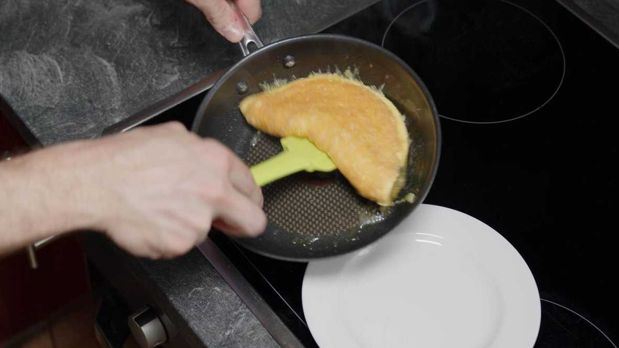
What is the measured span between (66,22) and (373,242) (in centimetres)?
54

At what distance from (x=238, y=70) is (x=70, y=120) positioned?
0.22 metres

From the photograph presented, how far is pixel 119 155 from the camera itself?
0.62m

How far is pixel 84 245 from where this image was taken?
0.90 metres

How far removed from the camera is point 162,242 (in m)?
0.62

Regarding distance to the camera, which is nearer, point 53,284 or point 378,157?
point 378,157

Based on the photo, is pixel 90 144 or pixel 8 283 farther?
pixel 8 283

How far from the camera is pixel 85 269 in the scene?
1319mm

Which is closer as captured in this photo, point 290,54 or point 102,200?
point 102,200

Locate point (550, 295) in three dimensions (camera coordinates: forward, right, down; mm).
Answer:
(775, 244, 123)

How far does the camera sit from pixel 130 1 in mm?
1016

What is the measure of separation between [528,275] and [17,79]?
25.4 inches

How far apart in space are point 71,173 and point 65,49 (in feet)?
1.32

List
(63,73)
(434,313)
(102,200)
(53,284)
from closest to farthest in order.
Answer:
(102,200) < (434,313) < (63,73) < (53,284)

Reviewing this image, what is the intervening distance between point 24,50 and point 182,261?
0.39m

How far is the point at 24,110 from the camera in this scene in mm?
892

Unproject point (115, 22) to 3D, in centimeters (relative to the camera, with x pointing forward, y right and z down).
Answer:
(99, -26, -20)

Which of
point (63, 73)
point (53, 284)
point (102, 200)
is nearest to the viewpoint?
point (102, 200)

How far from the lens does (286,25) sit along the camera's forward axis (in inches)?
39.3

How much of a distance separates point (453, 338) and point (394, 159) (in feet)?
0.63

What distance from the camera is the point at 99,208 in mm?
608

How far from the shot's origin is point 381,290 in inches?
30.1

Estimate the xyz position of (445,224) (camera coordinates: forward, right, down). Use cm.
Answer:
(80, 14, 5)
